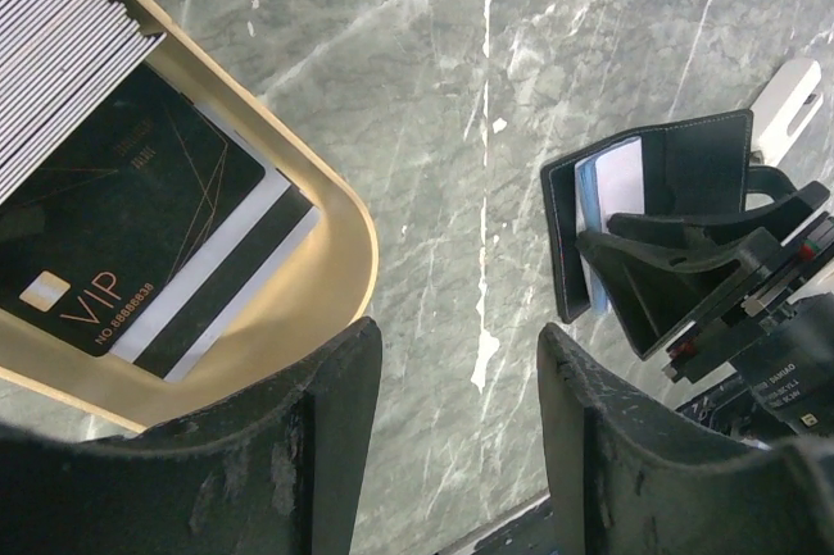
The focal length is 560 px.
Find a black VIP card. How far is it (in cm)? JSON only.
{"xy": [72, 258], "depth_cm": 17.6}
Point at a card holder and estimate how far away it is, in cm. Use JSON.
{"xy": [696, 150], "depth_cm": 38.5}
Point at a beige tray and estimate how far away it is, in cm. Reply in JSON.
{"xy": [313, 296], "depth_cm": 22.2}
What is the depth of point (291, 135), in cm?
17.8
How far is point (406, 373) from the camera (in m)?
0.286
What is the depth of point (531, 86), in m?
0.289
